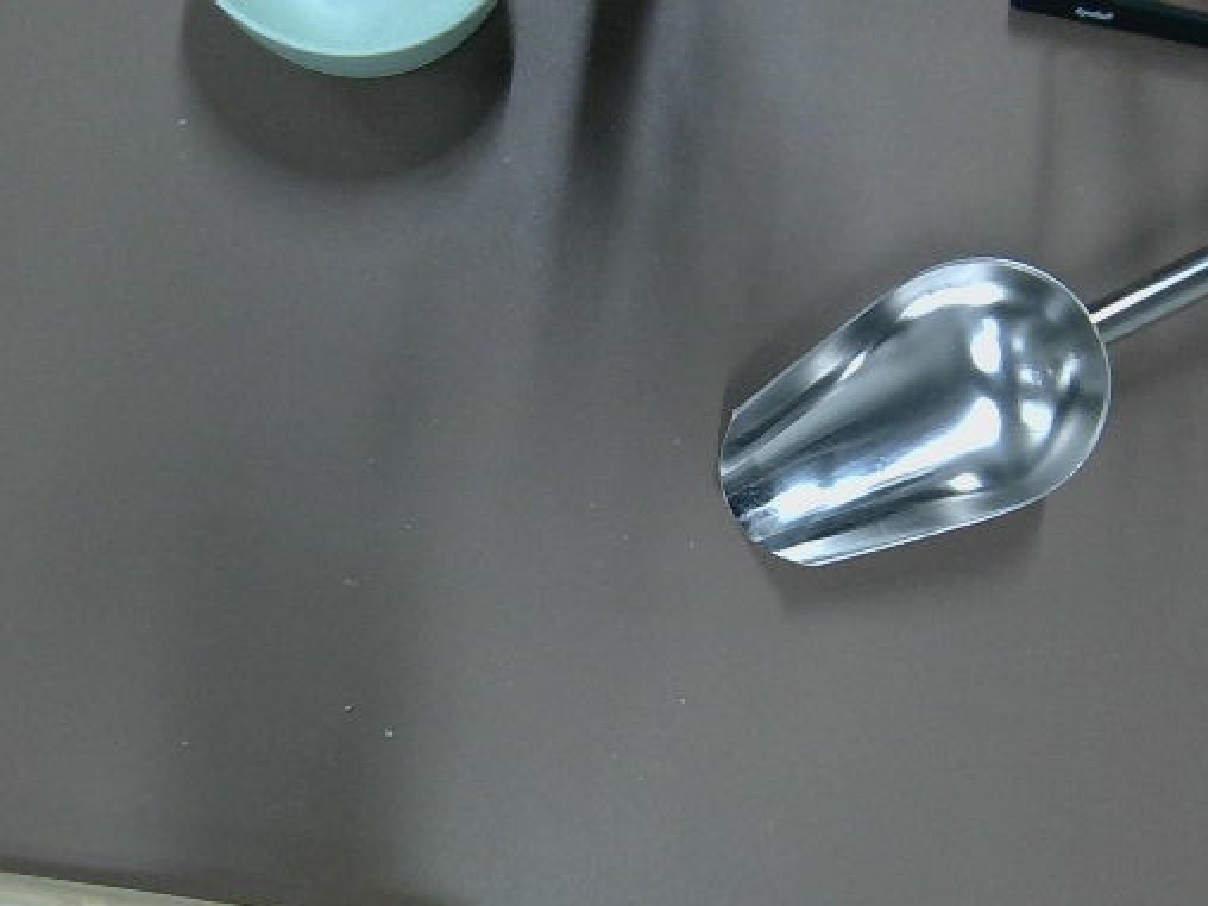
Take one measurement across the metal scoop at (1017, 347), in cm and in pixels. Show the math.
Physical size: about 8.9 cm
Edges: (984, 259), (1067, 479)
Size in the image = sqrt((1067 - 984)^2 + (479 - 259)^2) = 235 px
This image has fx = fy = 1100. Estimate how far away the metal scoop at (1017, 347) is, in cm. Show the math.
Depth = focal length * physical size / size in the image = 1100 * 8.9 / 235 = 41.7 cm
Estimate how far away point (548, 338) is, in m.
0.45
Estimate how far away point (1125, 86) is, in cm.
47.0
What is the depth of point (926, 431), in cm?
42.9
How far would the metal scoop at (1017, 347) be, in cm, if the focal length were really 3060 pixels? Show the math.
Depth = focal length * physical size / size in the image = 3060 * 8.9 / 235 = 115.9 cm
